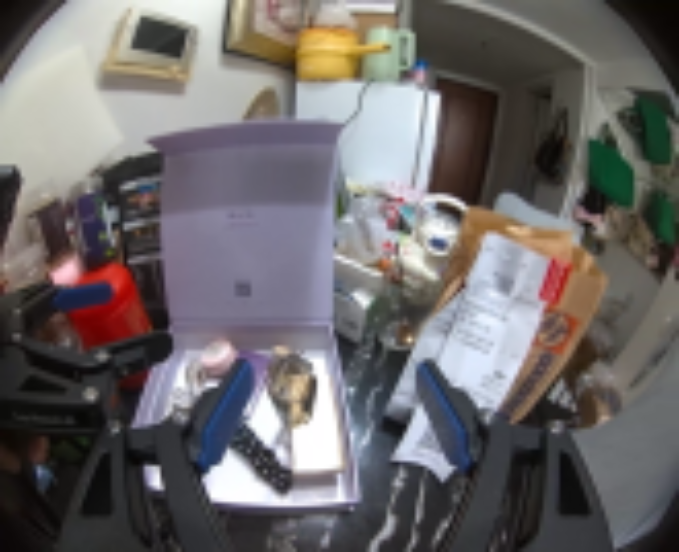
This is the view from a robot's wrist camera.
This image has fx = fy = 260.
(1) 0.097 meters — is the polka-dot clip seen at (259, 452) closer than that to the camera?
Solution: no
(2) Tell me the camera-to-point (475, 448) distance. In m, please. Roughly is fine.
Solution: 0.06 meters
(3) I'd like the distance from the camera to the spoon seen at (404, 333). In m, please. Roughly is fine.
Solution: 0.38 meters
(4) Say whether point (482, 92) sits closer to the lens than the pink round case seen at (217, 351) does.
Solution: no
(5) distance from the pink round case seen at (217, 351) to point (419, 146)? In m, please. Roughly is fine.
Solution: 0.85 meters
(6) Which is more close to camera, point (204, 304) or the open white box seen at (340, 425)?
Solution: the open white box seen at (340, 425)
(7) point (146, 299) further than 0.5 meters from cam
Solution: no
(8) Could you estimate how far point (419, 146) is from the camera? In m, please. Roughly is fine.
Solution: 0.76 meters
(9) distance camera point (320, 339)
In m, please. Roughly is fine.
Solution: 0.35 meters
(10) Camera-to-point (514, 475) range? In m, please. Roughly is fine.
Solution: 0.20 meters
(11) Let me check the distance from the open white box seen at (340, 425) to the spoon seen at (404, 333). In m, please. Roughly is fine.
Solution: 0.19 meters
